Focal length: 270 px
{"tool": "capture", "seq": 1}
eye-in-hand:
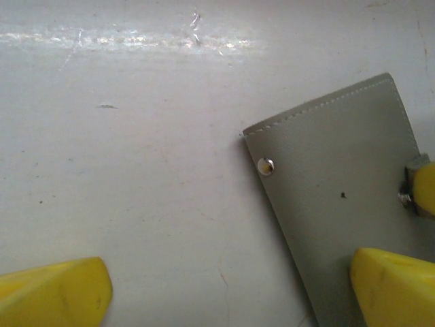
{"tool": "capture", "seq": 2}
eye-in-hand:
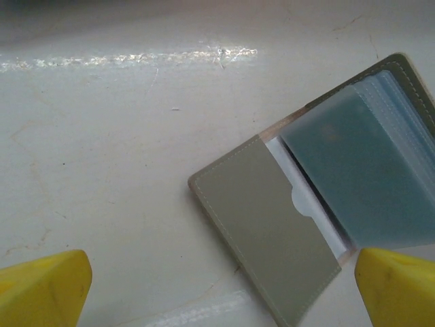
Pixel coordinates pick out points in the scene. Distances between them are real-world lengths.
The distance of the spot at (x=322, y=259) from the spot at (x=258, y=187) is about 6.2 centimeters.
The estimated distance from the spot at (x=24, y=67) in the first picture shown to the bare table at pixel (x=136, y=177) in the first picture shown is 5.1 centimeters.
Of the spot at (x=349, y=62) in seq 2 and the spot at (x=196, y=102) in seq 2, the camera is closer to the spot at (x=196, y=102) in seq 2.
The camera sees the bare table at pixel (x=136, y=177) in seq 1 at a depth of 9.5 centimeters.
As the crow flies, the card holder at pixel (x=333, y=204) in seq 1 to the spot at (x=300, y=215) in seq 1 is 1.3 centimeters.
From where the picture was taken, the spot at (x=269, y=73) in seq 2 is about 18.6 centimeters away.
